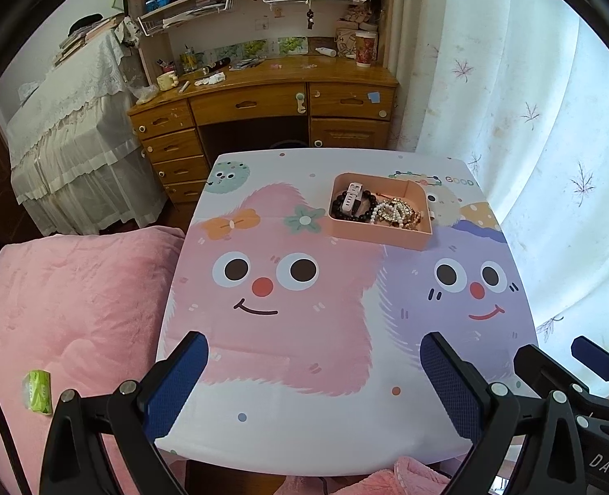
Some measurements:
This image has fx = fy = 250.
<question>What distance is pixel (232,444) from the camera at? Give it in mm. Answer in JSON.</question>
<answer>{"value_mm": 254}</answer>
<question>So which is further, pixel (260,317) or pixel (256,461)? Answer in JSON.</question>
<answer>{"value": "pixel (260,317)"}</answer>
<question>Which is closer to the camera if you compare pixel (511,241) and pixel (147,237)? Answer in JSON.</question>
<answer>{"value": "pixel (511,241)"}</answer>
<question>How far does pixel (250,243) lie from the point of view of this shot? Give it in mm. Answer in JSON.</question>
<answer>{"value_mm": 441}</answer>
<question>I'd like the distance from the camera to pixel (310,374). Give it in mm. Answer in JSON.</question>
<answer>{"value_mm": 311}</answer>
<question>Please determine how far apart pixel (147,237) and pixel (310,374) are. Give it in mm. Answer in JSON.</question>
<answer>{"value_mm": 603}</answer>
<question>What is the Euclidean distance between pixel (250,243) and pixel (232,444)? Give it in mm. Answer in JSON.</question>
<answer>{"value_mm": 329}</answer>
